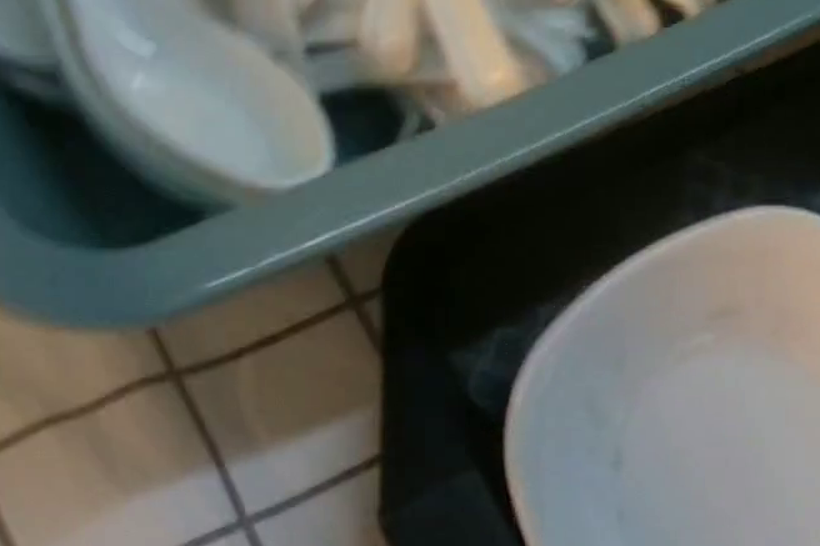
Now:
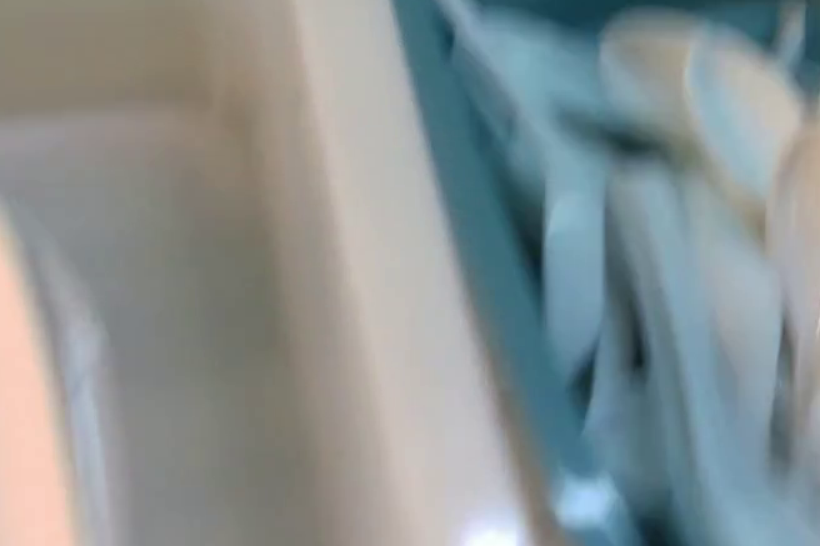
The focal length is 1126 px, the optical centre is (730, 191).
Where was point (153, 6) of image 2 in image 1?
out of view
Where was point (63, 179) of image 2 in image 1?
out of view
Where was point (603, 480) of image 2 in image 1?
out of view
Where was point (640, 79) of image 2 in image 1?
out of view
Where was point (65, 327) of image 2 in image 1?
out of view
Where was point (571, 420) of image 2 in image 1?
out of view
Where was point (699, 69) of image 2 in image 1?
out of view
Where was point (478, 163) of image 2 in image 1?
out of view
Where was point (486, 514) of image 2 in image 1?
out of view
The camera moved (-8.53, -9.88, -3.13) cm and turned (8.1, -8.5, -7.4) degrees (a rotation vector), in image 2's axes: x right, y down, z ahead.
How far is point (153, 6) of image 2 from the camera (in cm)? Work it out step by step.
Same point in image 1: out of view, so can't triangulate
Depth ≈ 30.3 cm
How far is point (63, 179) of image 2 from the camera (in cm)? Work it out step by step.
Same point in image 1: out of view, so can't triangulate
Depth ≈ 32.7 cm
